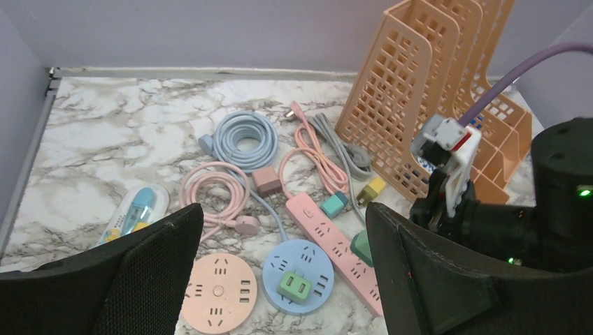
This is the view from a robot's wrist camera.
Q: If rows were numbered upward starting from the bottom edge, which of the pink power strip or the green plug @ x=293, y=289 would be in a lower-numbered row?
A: the green plug
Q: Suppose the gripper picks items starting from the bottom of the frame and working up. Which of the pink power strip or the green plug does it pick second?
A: the pink power strip
